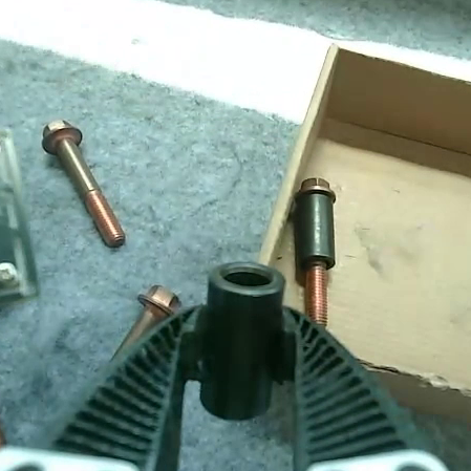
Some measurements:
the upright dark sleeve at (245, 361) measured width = 2 cm
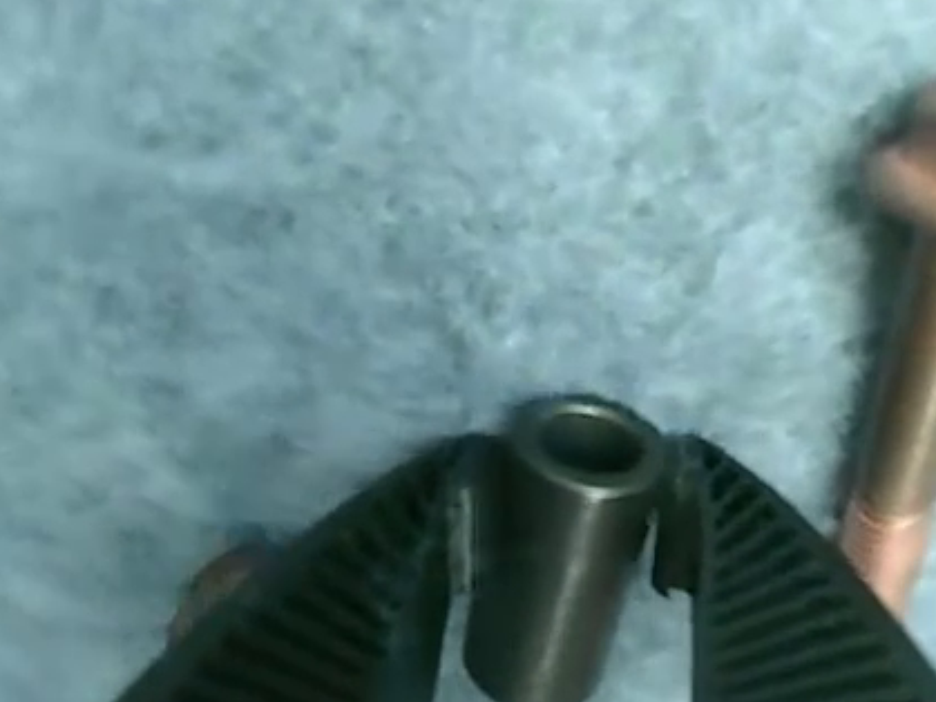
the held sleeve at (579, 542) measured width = 2 cm
